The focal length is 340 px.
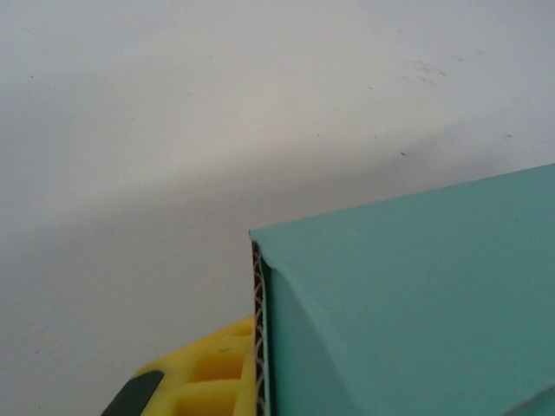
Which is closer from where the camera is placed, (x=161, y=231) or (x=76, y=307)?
(x=76, y=307)

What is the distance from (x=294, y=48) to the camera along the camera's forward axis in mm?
231

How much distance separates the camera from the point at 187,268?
14.0 cm

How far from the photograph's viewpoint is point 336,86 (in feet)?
0.73

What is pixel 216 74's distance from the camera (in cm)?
20.0

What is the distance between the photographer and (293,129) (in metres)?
0.19

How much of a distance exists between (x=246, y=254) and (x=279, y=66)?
13.2 cm

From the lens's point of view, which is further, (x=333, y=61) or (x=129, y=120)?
(x=333, y=61)

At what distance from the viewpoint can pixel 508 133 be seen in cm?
24.9

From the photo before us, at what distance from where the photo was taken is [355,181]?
0.19 metres

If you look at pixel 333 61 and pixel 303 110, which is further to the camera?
pixel 333 61

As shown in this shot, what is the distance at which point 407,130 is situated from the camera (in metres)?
0.22

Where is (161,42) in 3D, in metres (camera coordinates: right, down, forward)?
(-0.067, -0.099, 0.201)

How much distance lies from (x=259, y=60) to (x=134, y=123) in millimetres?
93

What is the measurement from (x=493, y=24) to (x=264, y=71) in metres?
0.27

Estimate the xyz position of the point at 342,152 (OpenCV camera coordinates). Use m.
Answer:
(0.039, -0.032, 0.196)

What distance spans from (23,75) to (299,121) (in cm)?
14.2

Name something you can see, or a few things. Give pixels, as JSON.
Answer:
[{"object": "teal panel", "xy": [408, 295]}]
